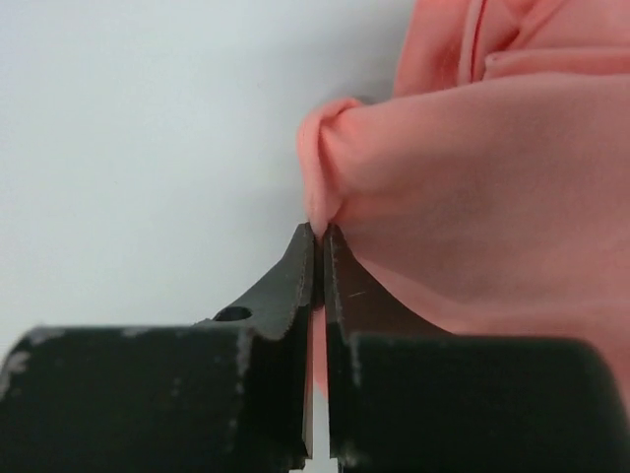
nearest to cam (the spot at [49, 261]|the spot at [327, 28]): The spot at [327, 28]
depth of the spot at [2, 260]: 16.2 centimetres
viewer distance to the spot at [214, 204]: 15.5 centimetres
3D distance between the spot at [214, 204] and the spot at [59, 304]: 8.4 centimetres
depth reading for the spot at [351, 240]: 14.7 centimetres
distance from the spot at [327, 28] to the spot at [49, 261]: 14.8 centimetres
